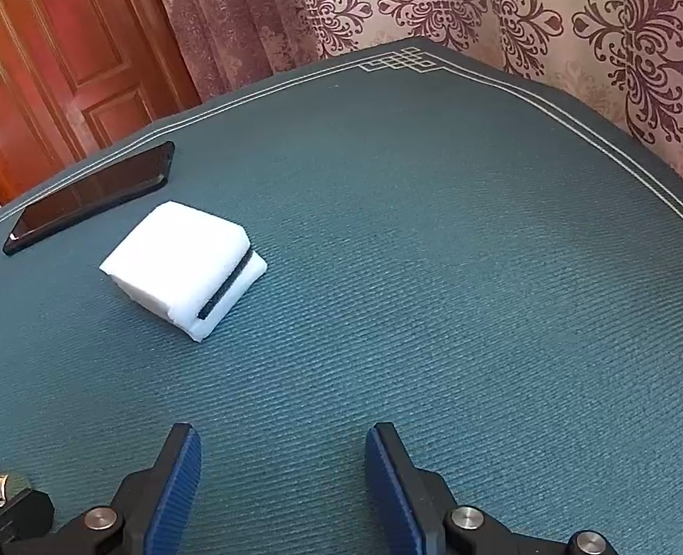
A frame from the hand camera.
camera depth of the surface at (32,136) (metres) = 0.986
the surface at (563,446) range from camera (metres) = 0.112
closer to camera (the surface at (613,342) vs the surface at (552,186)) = surface at (613,342)
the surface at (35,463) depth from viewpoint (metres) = 0.138
